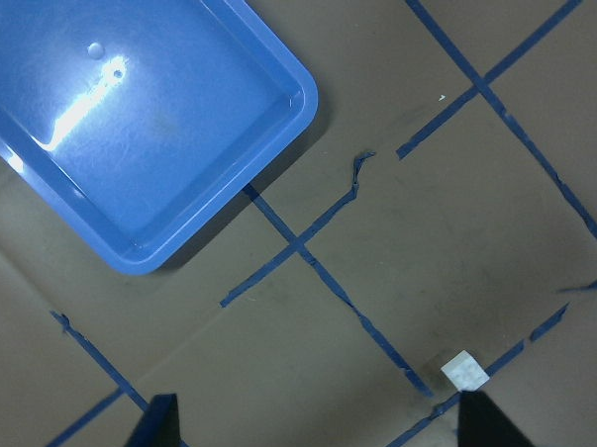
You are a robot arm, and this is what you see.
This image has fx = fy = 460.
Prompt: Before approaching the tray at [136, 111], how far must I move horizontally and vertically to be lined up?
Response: 15.8 centimeters to the left, 14.9 centimeters up

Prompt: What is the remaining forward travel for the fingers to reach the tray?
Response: ~31.5 centimeters

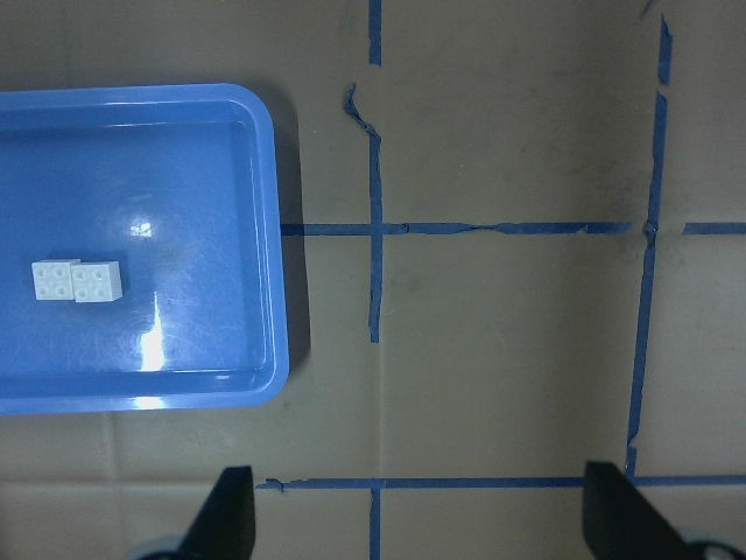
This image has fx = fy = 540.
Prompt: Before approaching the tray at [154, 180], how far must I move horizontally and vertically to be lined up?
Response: 20.0 centimeters to the left, 10.8 centimeters up

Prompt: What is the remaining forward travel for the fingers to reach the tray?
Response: ~31.1 centimeters

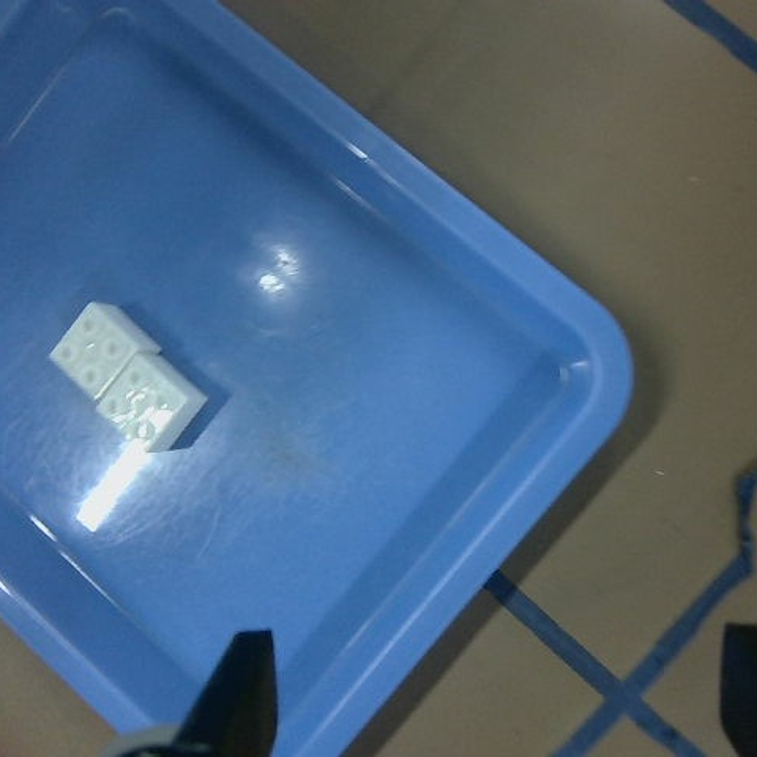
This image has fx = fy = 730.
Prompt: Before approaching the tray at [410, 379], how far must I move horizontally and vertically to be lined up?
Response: 2.5 centimeters to the left, 3.9 centimeters up

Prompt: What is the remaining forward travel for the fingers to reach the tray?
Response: ~16.8 centimeters

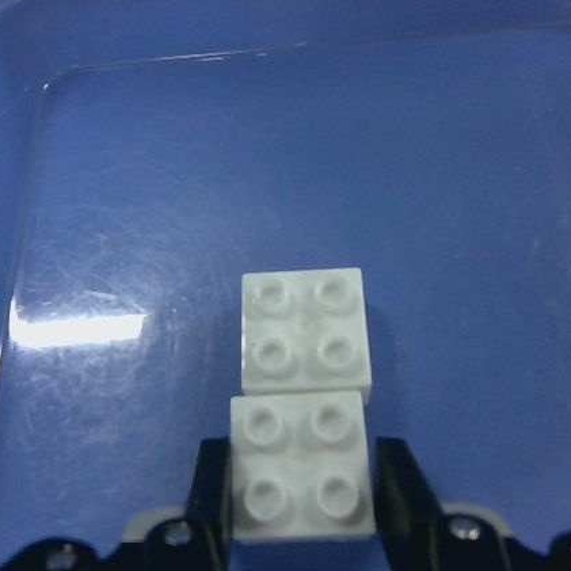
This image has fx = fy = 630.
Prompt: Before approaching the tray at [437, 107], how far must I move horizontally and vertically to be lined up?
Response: 5.0 centimeters to the right, 9.9 centimeters up

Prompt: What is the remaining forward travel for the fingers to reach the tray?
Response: ~6.5 centimeters

